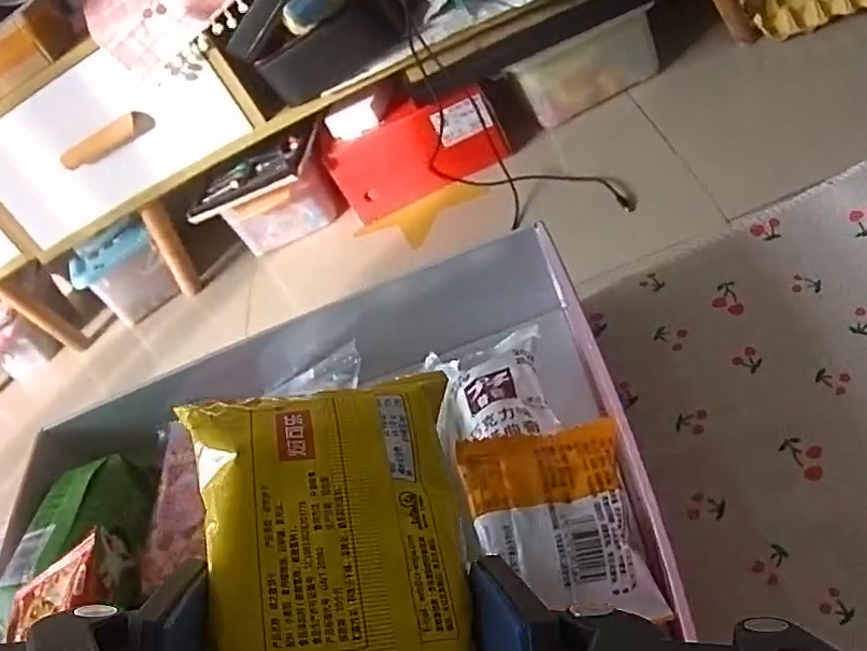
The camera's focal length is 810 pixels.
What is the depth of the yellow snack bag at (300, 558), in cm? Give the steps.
True size ~ 4.5 cm
Edge pixels: (205, 560), (474, 556)
Apparent size = sqrt((474 - 205)**2 + (560 - 556)**2) = 269 px
Distance from the camera = focal length * true size / apparent size = 810 * 4.5 / 269 = 13.6 cm
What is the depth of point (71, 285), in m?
1.138
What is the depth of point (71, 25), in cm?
94.8
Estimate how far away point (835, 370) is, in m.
0.236
